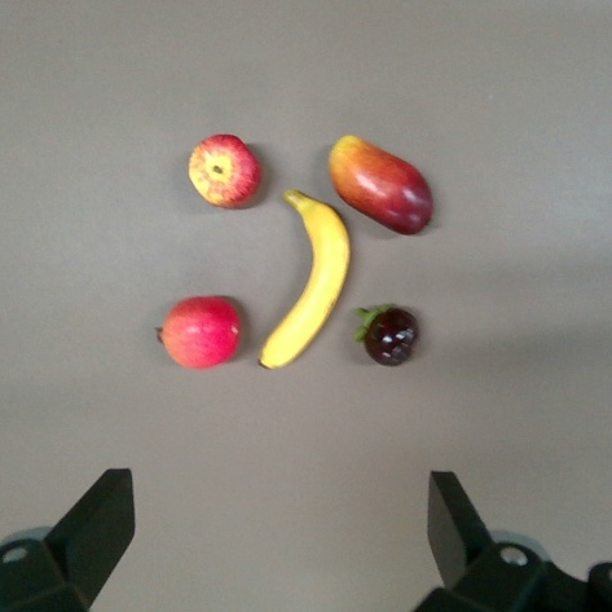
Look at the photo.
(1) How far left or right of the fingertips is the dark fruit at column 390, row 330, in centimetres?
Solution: right 8.8 centimetres
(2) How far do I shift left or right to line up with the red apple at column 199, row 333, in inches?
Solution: left 4.0 inches
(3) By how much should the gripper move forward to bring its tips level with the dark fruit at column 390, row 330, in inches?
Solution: 13.4 inches
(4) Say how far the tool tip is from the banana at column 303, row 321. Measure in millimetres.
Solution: 359 millimetres
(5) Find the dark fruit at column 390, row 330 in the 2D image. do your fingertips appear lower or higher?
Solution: lower
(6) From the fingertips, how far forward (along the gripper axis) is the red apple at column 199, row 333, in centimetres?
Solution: 34.0 centimetres
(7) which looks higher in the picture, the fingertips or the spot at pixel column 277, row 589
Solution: the fingertips
